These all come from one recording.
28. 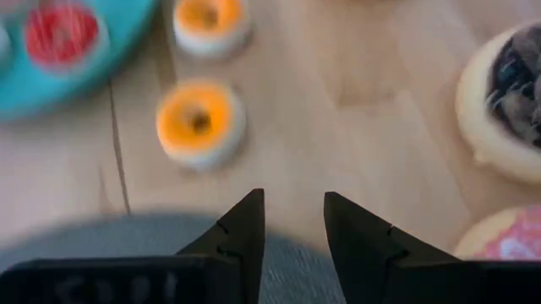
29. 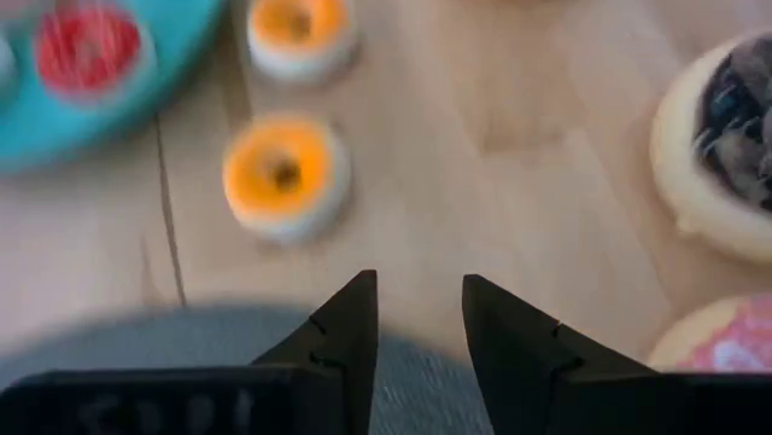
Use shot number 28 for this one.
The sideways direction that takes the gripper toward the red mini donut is left.
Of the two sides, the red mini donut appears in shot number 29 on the left.
